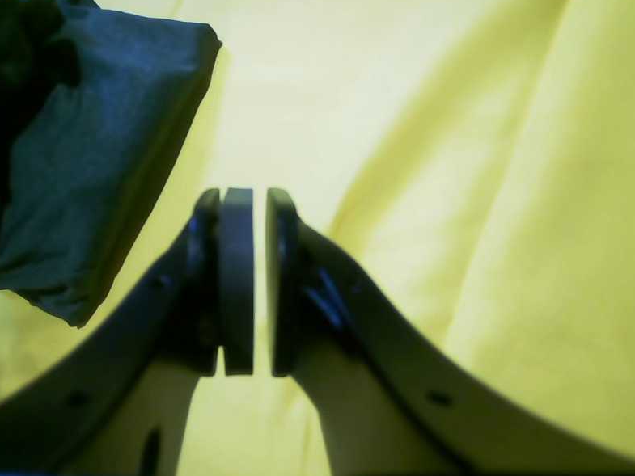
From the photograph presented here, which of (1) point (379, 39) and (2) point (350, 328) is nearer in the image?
(2) point (350, 328)

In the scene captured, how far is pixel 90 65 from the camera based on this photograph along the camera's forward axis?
10.49 inches

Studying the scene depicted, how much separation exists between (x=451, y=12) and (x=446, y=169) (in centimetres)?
10.2

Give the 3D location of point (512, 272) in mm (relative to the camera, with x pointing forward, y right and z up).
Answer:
(236, 95, -17)

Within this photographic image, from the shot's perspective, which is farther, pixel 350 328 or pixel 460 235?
pixel 460 235

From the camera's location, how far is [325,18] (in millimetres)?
293

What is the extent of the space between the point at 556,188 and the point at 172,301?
8.87 inches

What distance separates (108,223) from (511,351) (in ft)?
0.746

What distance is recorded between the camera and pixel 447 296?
236 mm

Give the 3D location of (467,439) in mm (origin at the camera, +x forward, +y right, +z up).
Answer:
(55, 17, -24)

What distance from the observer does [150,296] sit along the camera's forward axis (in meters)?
0.077

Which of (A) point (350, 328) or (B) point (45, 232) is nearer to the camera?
(A) point (350, 328)

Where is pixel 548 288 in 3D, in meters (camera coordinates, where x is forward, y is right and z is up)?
(0.232, 0.109, -0.025)

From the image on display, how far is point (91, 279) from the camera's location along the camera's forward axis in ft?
0.831

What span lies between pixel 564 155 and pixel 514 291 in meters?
0.076

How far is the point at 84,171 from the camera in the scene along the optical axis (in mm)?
249

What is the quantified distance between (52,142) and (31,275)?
84 mm

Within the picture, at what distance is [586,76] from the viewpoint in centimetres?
25.8

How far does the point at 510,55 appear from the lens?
268 mm

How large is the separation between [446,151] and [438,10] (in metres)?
0.094

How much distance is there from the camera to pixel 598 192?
0.790 feet
